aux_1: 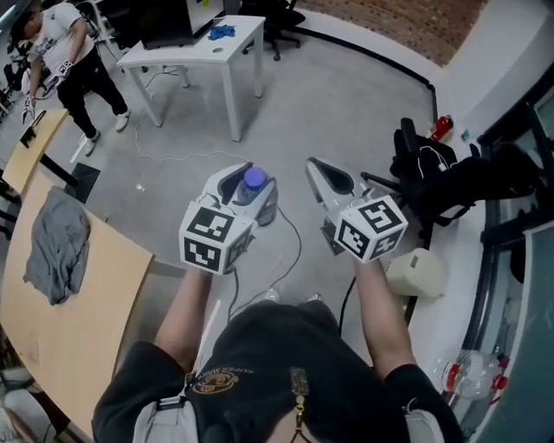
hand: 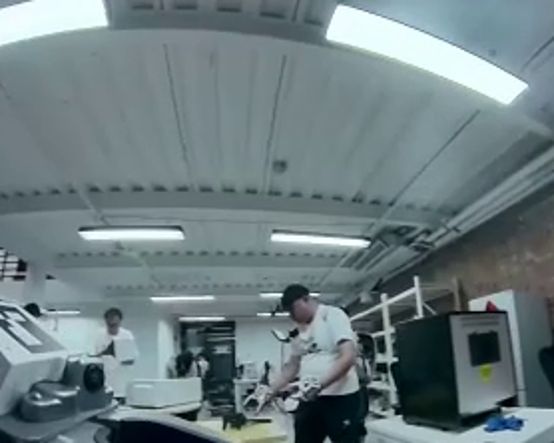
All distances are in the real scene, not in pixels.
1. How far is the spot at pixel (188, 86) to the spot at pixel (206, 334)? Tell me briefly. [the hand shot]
My estimate is 3.48 m.
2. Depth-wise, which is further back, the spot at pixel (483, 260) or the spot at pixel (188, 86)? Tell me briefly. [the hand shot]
The spot at pixel (483, 260) lies farther out.
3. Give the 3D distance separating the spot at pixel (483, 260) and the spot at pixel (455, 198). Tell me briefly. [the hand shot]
Straight line: 0.85 m.
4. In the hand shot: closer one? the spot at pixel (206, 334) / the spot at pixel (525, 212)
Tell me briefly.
The spot at pixel (525, 212) is the nearer one.
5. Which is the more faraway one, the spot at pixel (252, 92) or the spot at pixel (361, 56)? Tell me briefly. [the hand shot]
Farther: the spot at pixel (252, 92)
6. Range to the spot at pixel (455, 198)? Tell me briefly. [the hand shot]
Estimated at 3.32 m.
